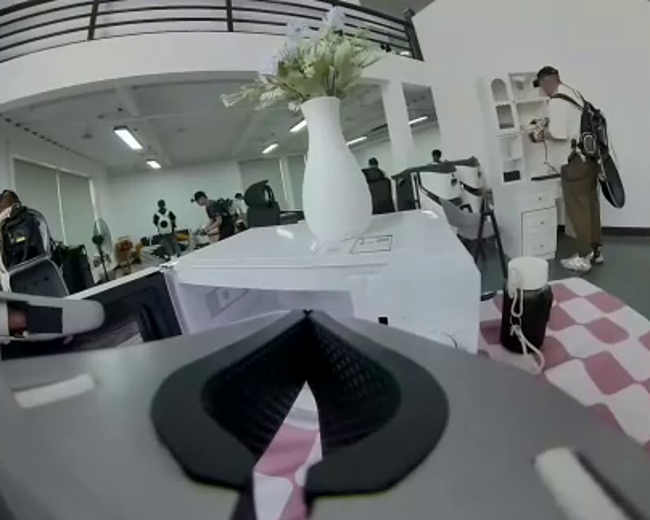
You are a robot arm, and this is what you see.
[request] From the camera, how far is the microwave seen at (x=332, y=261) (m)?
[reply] 0.263m
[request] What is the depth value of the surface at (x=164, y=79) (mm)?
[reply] 1681mm
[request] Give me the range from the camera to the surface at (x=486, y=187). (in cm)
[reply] 244.3cm
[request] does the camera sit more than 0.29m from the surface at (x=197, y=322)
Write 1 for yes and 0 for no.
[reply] 1
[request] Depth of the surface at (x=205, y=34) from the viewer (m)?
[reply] 1.555m
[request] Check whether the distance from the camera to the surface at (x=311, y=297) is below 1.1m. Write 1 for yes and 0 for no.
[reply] 1
